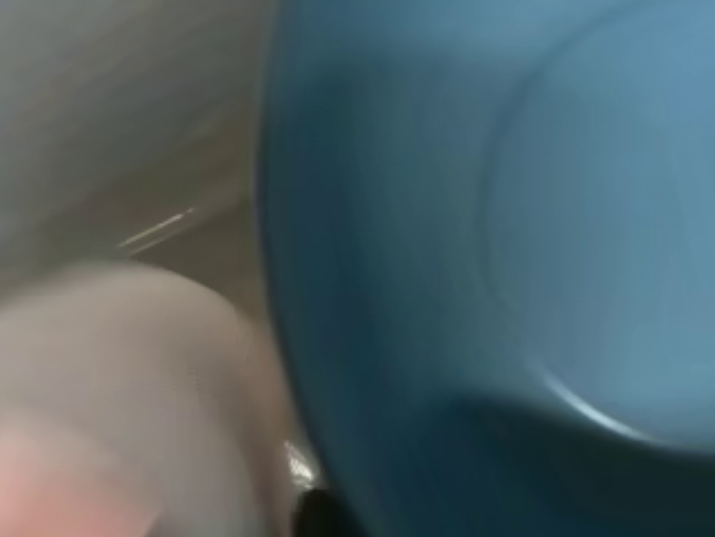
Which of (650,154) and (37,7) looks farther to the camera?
(37,7)

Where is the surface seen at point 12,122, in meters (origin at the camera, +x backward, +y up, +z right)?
(-0.195, 0.041, -0.098)

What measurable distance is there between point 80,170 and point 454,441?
12.2cm

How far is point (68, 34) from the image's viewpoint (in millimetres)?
197

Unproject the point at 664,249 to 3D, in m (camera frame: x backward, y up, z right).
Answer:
(-0.158, 0.004, 0.060)

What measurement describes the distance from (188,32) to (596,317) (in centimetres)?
12.6

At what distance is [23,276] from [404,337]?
10.9 cm

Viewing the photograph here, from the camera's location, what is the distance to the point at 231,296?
191 mm

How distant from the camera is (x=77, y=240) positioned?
0.19 meters

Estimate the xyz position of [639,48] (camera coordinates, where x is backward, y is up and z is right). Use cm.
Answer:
(-15.8, 4.4, 5.6)

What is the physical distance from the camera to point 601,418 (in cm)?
15.6

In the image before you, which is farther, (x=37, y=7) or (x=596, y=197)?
(x=37, y=7)

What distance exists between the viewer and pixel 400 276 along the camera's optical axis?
15.2 centimetres

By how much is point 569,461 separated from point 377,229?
5.9 centimetres

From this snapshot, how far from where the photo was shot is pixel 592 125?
6.22 inches

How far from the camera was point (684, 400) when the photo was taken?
15.6 centimetres

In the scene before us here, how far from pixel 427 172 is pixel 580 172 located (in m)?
0.03

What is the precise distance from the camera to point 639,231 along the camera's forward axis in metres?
0.16

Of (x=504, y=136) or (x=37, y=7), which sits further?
(x=37, y=7)

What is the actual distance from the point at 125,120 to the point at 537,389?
4.94 inches

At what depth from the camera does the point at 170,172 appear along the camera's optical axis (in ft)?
0.63
